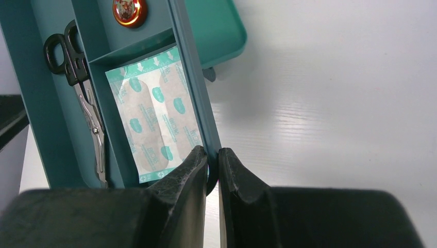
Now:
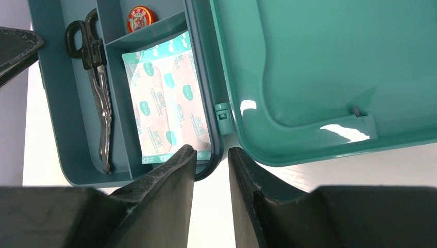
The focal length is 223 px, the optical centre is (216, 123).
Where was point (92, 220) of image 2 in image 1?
on the gripper
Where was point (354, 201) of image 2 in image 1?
on the gripper
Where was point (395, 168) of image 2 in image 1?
[248, 102]
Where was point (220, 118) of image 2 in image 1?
moved
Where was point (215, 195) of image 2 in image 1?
hidden
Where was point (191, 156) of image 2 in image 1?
on the gripper
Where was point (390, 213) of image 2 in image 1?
on the gripper
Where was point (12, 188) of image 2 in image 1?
on the gripper
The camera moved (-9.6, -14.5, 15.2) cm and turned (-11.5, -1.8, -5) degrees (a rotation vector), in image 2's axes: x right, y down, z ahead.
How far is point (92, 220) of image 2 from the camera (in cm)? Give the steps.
Match in image 1: it moves with the camera, so can't triangulate
Depth by eye ≈ 3.4 cm
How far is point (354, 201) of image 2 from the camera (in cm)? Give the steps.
Match in image 1: it moves with the camera, so can't triangulate
Depth by eye ≈ 3.2 cm
